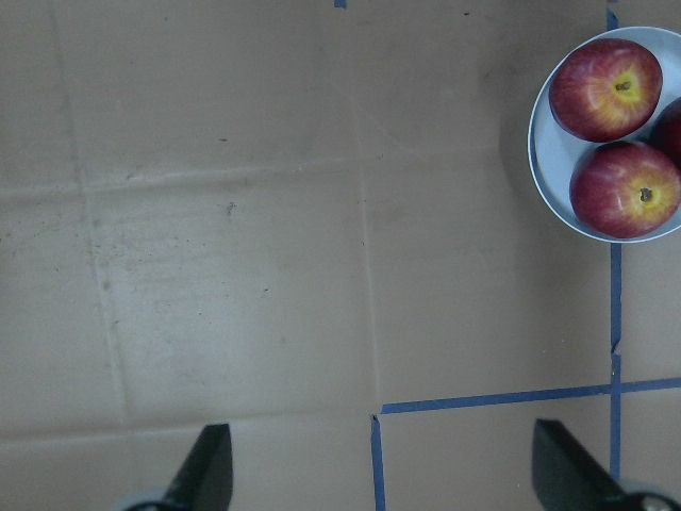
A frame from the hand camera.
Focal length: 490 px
Can you tell if pixel 256,60 is more than 20 centimetres away from the camera?
1) No 2) Yes
2) Yes
Now find how far pixel 53,409 is from pixel 256,60.
1) 18 centimetres 2) 38 centimetres
2) 38 centimetres
pixel 139,300 further than 110 centimetres from cam
1) Yes 2) No
2) No
Give me the range from the camera to pixel 87,268.
1) 26 centimetres 2) 139 centimetres 3) 79 centimetres 4) 45 centimetres
4) 45 centimetres
